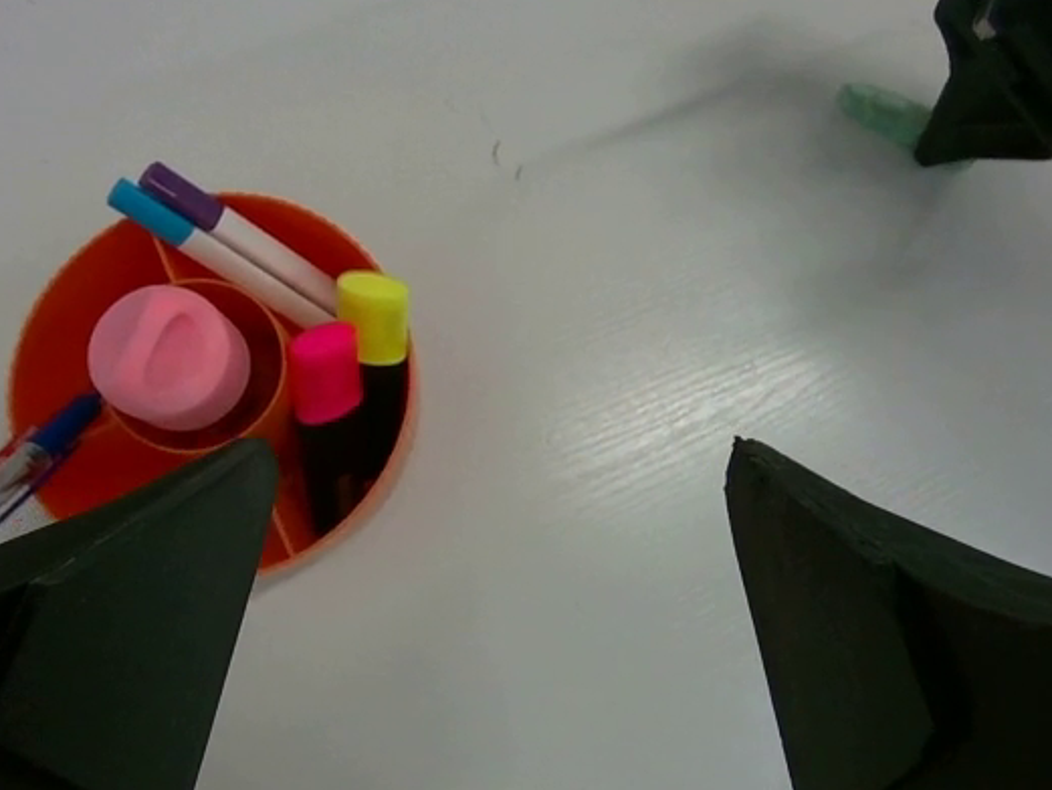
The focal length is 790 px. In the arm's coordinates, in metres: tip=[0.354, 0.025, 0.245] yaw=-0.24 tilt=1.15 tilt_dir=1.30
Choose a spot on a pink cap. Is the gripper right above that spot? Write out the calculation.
Pink cap: pixel (326, 352)
Where the gripper would land: (486, 534)
Gap right in the image ~ -0.057 m
Gap up in the image ~ 0.056 m
Image right, in the arm's axes = (cos(yaw), sin(yaw)) = (cos(-0.24), sin(-0.24)) = (0.971, -0.238)
Image up, in the arm's axes = (-sin(yaw), cos(yaw)) = (0.238, 0.971)
Move = gap right * image right + gap up * image up = -0.057 * (0.971, -0.238) + 0.056 * (0.238, 0.971) = (-0.042, 0.068) m
Target = tip + move = (0.354, 0.025) + (-0.042, 0.068) = (0.312, 0.093) m
Distance to move = sqrt((-0.042)**2 + 0.068**2) = 0.080 m
Lined up (within 0.02 m)? 0.080 >= 0.02, so no
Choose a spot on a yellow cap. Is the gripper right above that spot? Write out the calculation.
Yellow cap: pixel (370, 298)
Where the gripper would land: (486, 534)
Gap right in the image ~ -0.041 m
Gap up in the image ~ 0.075 m
Image right, in the arm's axes = (cos(yaw), sin(yaw)) = (cos(-0.24), sin(-0.24)) = (0.971, -0.238)
Image up, in the arm's axes = (-sin(yaw), cos(yaw)) = (0.238, 0.971)
Move = gap right * image right + gap up * image up = -0.041 * (0.971, -0.238) + 0.075 * (0.238, 0.971) = (-0.022, 0.083) m
Target = tip + move = (0.354, 0.025) + (-0.022, 0.083) = (0.332, 0.108) m
Distance to move = sqrt((-0.022)**2 + 0.083**2) = 0.086 m
Lined up (within 0.02 m)? 0.086 >= 0.02, so no
